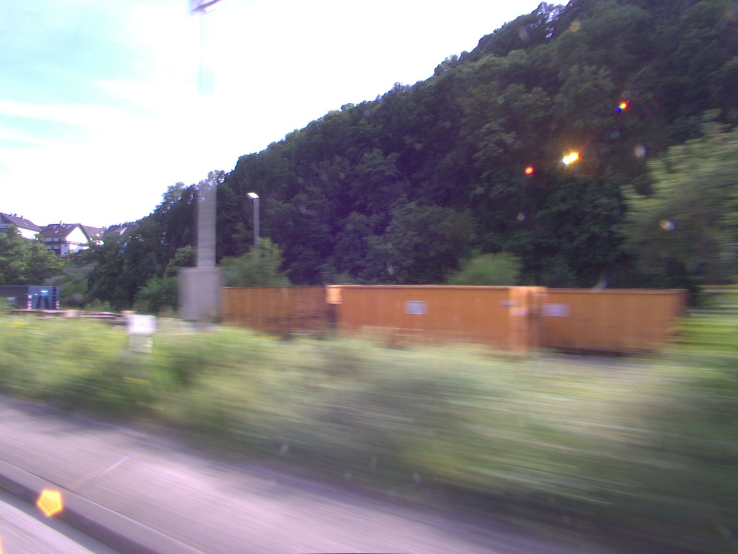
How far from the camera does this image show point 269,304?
19568 mm

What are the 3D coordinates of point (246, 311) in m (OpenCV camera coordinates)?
(-5.61, 1.51, 20.38)

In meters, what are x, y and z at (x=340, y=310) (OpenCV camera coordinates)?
(-1.11, 1.26, 17.30)

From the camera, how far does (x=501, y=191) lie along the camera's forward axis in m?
79.2

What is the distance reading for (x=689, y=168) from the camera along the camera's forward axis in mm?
17112

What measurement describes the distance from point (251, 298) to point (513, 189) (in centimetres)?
6690

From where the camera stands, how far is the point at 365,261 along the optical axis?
245ft

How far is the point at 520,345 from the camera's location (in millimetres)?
13789

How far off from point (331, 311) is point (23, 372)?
40.4ft

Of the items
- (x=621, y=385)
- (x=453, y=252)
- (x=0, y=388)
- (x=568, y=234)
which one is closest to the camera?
(x=0, y=388)

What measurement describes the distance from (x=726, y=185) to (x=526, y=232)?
211 feet

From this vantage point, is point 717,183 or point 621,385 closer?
point 621,385

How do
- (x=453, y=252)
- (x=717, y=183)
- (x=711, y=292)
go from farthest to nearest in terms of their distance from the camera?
1. (x=453, y=252)
2. (x=711, y=292)
3. (x=717, y=183)

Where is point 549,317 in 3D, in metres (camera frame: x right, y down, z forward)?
(6.21, 1.36, 15.87)

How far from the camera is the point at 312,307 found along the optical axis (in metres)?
18.3

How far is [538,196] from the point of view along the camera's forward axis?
265 feet

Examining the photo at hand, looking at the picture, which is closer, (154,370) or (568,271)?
(154,370)

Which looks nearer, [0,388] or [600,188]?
[0,388]

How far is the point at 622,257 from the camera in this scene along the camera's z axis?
72.3 metres

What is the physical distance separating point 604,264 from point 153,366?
79469 millimetres

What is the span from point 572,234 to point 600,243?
7.56 m

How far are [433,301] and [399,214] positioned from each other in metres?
64.4

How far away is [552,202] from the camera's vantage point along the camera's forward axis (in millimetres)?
78193
